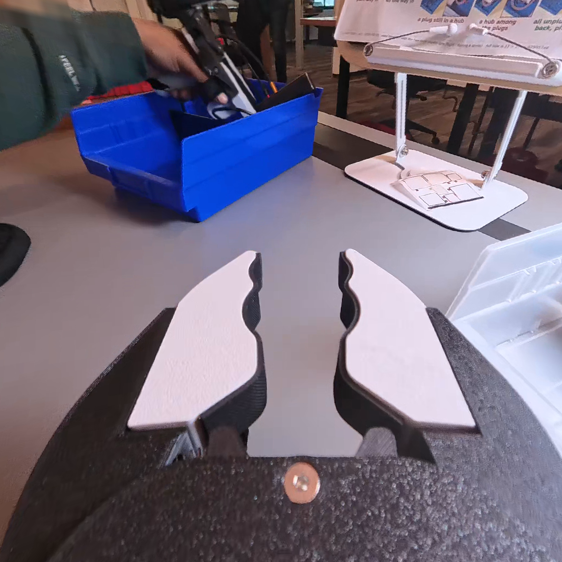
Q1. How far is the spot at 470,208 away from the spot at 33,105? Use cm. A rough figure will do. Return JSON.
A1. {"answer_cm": 51}

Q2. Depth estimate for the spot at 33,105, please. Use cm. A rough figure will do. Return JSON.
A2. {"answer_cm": 32}

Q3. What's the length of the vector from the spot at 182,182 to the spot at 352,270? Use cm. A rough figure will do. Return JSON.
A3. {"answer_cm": 27}

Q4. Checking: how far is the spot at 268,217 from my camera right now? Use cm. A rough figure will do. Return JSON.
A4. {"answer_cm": 38}

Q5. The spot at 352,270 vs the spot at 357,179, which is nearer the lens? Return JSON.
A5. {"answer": "spot at 352,270"}

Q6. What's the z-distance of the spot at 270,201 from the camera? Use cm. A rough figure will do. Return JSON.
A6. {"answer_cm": 41}

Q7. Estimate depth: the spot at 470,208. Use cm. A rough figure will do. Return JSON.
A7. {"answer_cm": 37}

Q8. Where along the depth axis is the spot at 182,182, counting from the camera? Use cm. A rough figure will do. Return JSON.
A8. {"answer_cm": 32}

